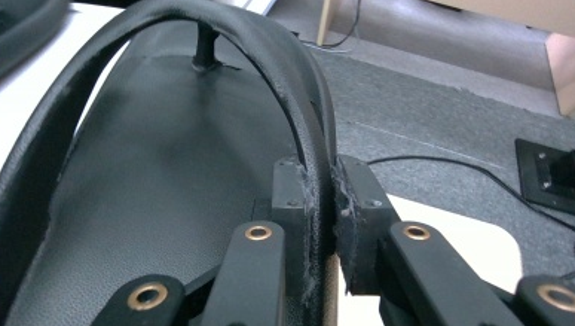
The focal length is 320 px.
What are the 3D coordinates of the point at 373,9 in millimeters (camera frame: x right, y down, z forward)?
(476, -846, 1775)

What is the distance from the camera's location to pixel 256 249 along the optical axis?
0.223ft

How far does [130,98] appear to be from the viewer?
0.20 meters

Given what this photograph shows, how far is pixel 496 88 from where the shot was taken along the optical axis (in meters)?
1.47

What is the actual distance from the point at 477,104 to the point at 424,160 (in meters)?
0.44

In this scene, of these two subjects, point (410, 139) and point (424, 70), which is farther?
point (424, 70)

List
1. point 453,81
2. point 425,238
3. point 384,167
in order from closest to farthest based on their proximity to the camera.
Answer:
1. point 425,238
2. point 384,167
3. point 453,81

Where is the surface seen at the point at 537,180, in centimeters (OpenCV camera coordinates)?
(91.1, 6.5, 115.6)

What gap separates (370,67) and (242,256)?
1.55m

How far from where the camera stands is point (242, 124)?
0.19 meters

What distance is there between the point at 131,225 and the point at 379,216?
0.14 meters

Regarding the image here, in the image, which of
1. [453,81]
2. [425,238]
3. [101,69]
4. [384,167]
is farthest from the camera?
[453,81]

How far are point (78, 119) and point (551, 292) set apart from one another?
8.13 inches

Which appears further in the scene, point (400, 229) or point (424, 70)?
point (424, 70)

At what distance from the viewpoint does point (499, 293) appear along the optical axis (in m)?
0.06

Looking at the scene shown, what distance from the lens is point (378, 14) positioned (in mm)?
1752

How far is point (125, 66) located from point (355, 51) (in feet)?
4.89

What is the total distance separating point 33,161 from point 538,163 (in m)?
1.50

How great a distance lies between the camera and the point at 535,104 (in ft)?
4.66

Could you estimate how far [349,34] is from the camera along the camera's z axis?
1632 mm

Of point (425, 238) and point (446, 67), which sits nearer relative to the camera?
point (425, 238)

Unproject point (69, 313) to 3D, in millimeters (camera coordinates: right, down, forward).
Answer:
(-97, 67, 144)

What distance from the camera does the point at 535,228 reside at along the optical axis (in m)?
1.08
